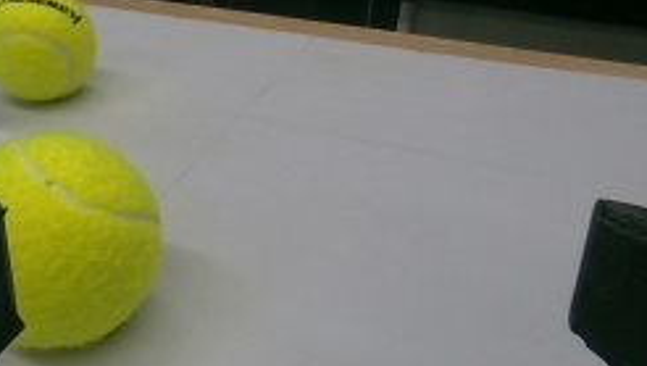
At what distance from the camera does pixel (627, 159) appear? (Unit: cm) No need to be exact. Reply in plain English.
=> Roughly 32cm from the viewpoint.
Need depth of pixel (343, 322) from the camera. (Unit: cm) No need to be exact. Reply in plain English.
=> Around 20cm.
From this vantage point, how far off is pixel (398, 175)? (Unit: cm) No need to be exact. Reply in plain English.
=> I'd say 28cm.
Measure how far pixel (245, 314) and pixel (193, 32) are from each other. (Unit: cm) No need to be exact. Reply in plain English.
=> 30cm
